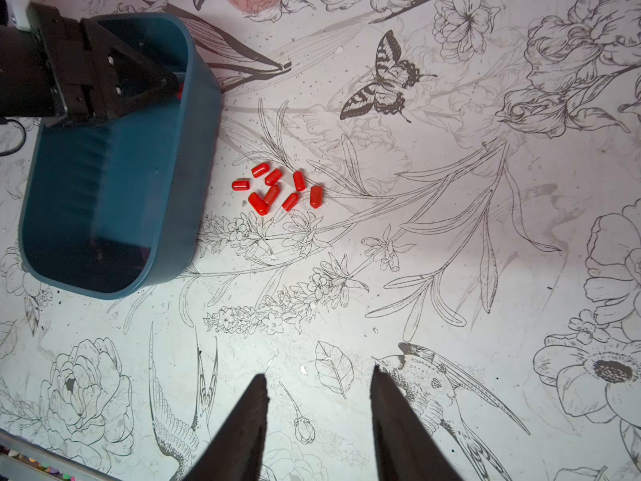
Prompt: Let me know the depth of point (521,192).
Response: 22.4 cm

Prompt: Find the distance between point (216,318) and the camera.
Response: 27.9 cm

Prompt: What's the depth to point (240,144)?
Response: 28.8 cm

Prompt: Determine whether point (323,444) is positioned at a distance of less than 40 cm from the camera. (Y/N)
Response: Y

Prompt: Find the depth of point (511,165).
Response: 22.7 cm

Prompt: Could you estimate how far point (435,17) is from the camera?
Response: 25.0 cm

